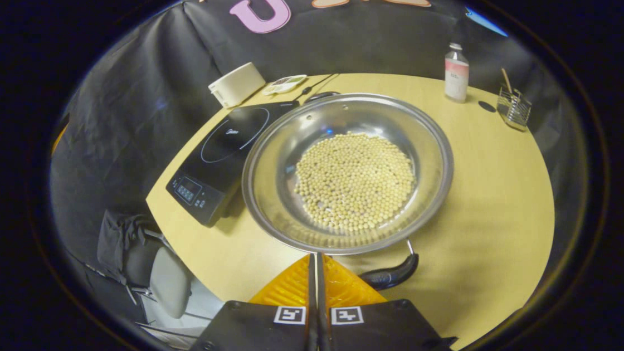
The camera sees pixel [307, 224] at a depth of 23.0 centimeters.
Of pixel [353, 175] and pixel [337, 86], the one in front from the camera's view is pixel [353, 175].
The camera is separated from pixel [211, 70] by 55.2 centimeters.
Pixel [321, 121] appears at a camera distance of 30.9 centimeters.
